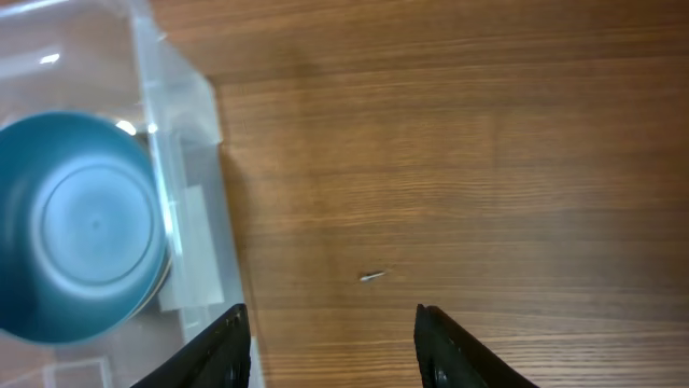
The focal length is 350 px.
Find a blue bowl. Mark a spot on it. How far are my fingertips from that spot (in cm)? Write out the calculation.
Where the fingertips would meet: at (340, 321), depth ≈ 9.5 cm
Blue bowl: at (82, 233), depth ≈ 35.2 cm
Forward = object depth - fingertip depth = 35.2 - 9.5 = 25.7 cm
Right of the fingertips ≈ -26.3 cm
Down from the fingertips ≈ 0.6 cm
Total distance = sqrt(forward^2 + right^2 + down^2) = sqrt(25.7^2 + (-26.3)^2 + 0.6^2) = 36.8 cm
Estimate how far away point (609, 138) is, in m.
0.330
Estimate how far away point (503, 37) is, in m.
0.339
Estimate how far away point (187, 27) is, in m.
0.366
